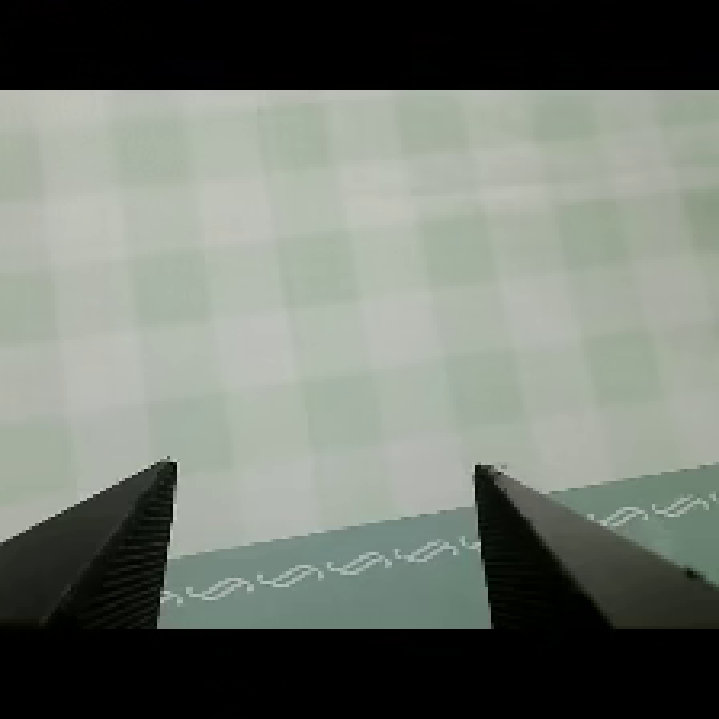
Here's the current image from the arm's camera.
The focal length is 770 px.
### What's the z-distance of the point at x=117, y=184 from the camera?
41.2 centimetres.

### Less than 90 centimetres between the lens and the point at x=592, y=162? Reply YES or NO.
YES.

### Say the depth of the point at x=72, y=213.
40.7 centimetres.

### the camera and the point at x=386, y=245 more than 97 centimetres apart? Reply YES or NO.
NO.

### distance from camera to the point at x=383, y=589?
38.6 centimetres.

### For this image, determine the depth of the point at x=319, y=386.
40.3 centimetres.

